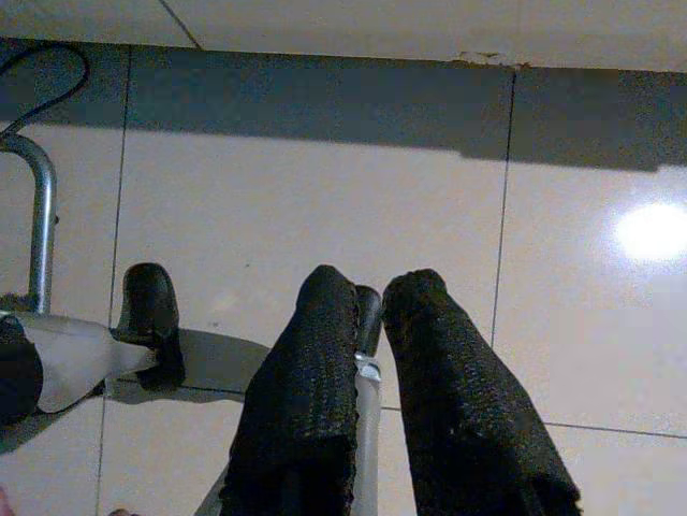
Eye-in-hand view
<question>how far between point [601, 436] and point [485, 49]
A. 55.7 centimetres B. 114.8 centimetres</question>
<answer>A. 55.7 centimetres</answer>
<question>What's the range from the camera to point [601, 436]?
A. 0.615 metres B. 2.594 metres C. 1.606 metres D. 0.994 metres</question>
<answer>A. 0.615 metres</answer>
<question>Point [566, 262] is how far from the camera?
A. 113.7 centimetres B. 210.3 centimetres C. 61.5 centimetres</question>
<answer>C. 61.5 centimetres</answer>
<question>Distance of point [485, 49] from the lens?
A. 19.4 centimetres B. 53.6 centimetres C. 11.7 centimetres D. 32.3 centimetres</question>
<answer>B. 53.6 centimetres</answer>
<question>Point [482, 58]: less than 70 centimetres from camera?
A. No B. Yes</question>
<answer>B. Yes</answer>
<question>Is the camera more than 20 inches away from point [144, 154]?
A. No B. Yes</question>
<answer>B. Yes</answer>
